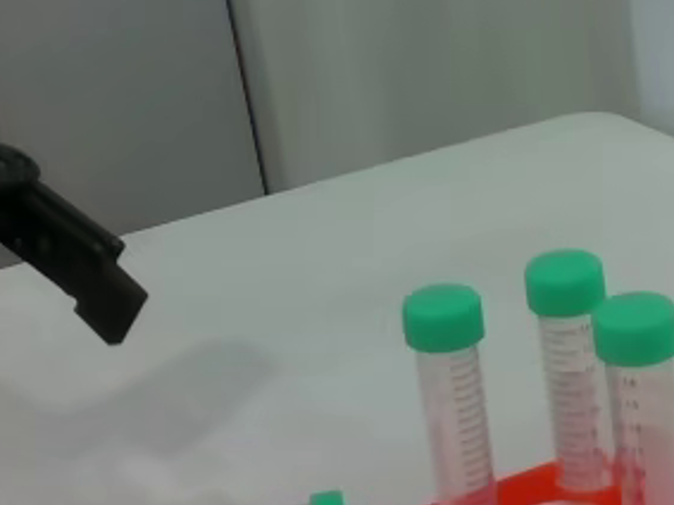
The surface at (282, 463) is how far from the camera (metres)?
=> Looking through the camera, the surface at (282, 463) is about 0.570 metres away.
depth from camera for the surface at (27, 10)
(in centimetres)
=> In this image, the depth of the surface at (27, 10) is roughly 218.8 centimetres.
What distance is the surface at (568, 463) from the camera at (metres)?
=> The surface at (568, 463) appears at a camera distance of 0.406 metres.
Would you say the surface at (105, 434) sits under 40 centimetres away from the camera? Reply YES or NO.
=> NO
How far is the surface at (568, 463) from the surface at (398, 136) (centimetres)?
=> The distance separating the surface at (568, 463) and the surface at (398, 136) is roughly 137.2 centimetres.
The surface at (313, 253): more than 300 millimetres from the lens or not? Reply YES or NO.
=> YES
